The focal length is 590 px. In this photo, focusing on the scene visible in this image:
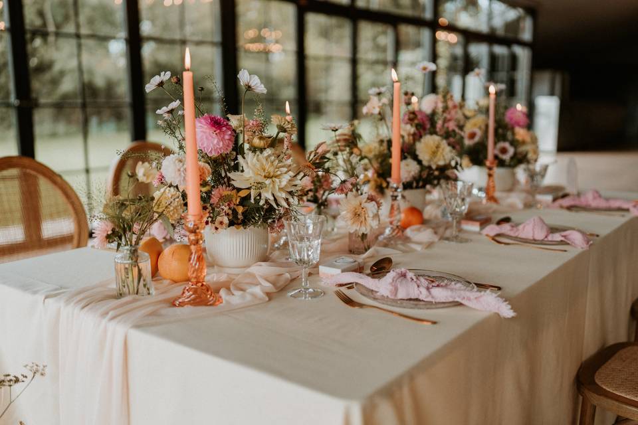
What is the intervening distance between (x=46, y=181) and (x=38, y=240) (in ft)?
0.61

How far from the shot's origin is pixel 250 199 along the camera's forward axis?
1.25 metres

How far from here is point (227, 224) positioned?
1229mm

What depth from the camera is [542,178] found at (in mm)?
2422

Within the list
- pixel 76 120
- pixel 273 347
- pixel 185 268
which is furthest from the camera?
pixel 76 120

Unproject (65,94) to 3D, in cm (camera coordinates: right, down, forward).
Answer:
(-209, -97, 489)

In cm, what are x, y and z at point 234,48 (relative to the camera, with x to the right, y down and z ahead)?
(-63, -122, 440)

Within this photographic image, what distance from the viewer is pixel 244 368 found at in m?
0.83

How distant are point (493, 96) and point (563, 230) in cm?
70

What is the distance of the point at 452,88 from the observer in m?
7.41

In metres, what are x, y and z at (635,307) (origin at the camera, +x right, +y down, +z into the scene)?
(1.04, 0.31, 1.94)

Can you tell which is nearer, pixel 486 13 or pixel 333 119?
pixel 333 119

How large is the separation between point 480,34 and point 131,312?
7418 millimetres

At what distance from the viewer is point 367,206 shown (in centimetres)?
141

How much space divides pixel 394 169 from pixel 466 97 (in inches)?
250

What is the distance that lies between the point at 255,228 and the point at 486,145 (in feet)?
4.90

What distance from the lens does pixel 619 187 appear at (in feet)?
24.2

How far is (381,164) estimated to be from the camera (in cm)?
190

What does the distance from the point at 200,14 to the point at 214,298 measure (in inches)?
141

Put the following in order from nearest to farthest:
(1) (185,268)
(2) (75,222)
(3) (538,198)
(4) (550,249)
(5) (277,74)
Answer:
(1) (185,268), (4) (550,249), (2) (75,222), (3) (538,198), (5) (277,74)

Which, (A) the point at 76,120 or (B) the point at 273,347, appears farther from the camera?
(A) the point at 76,120

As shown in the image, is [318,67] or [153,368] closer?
[153,368]

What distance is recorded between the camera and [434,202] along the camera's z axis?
7.22 ft
